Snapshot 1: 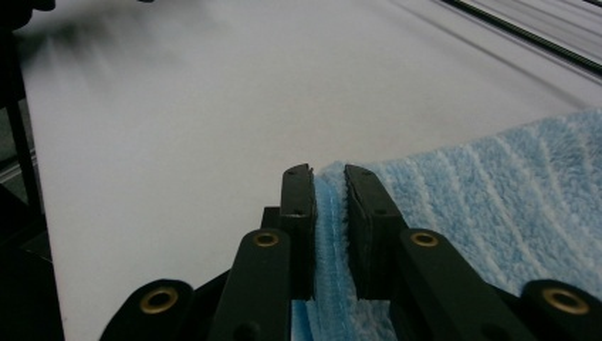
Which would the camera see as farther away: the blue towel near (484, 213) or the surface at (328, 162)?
surface at (328, 162)

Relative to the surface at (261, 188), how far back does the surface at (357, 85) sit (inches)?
1.2

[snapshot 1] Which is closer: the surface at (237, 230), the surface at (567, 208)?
surface at (567, 208)

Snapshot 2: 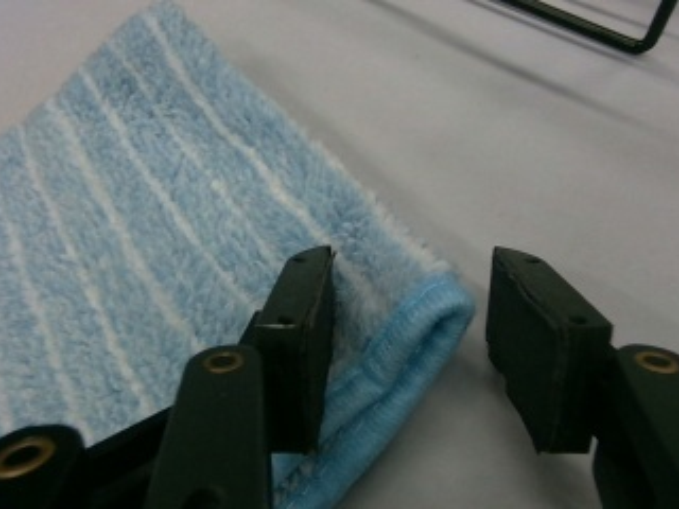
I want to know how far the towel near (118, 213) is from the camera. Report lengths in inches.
5.5

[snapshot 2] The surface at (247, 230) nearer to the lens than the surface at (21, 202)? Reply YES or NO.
YES

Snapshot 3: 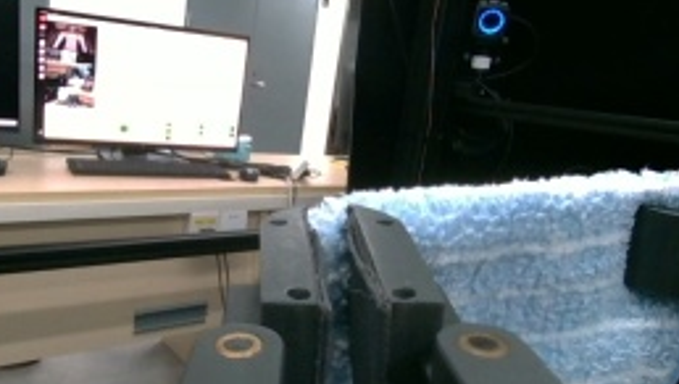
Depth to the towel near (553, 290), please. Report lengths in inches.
6.3

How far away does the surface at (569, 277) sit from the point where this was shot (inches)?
6.4

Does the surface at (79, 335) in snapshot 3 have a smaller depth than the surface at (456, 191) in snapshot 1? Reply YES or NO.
NO

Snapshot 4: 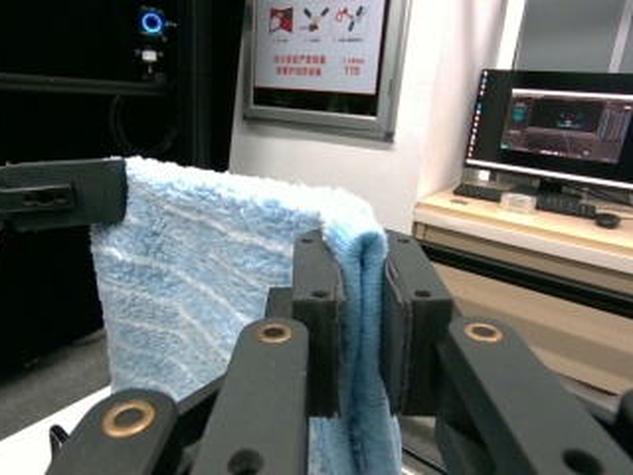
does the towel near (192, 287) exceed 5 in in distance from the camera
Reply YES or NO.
YES

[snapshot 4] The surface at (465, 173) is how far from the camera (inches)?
66.3

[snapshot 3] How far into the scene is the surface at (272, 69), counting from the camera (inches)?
208.3

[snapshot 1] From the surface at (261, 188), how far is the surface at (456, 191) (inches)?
3.7

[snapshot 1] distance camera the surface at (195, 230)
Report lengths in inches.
6.1

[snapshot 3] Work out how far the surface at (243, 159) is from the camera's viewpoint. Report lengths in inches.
73.9

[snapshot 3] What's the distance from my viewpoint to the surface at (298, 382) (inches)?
3.2

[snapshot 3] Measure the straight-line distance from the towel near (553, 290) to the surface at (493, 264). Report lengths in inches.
1.0

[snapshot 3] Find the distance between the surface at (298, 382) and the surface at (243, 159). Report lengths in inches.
72.0

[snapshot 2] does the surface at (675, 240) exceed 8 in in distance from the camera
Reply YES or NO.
NO

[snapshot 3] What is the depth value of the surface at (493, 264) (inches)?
5.8

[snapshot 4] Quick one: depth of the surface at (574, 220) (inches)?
50.2

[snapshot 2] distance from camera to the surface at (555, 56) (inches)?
5.8

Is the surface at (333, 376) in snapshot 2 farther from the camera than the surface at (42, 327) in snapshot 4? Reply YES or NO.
NO

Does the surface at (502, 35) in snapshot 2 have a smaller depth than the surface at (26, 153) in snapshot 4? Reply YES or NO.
YES

